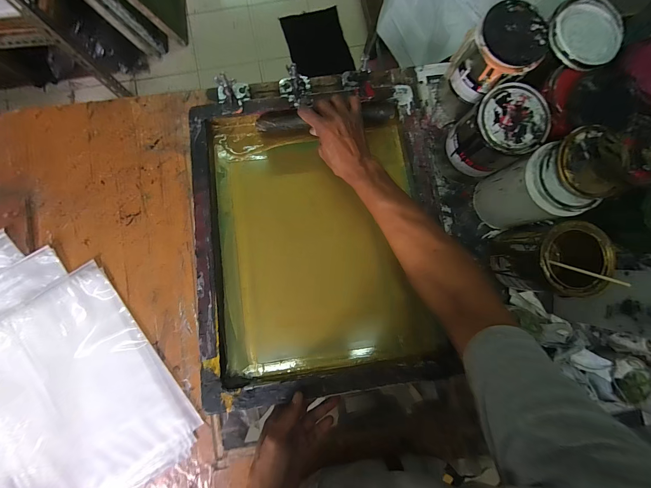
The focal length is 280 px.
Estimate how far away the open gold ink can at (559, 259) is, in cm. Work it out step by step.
Opposite edges: (490, 267), (616, 254)
Physical size: about 20.5 cm
Size in the image = sqrt((616 - 490)^2 + (267 - 254)^2) = 127 px
Depth = focal length * physical size / size in the image = 280 * 20.5 / 127 = 45.2 cm
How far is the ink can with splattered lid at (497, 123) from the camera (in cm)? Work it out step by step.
Opposite edges: (451, 164), (544, 97)
Physical size: about 18.4 cm
Size in the image = sqrt((544 - 451)^2 + (164 - 97)^2) = 115 px
Depth = focal length * physical size / size in the image = 280 * 18.4 / 115 = 44.8 cm
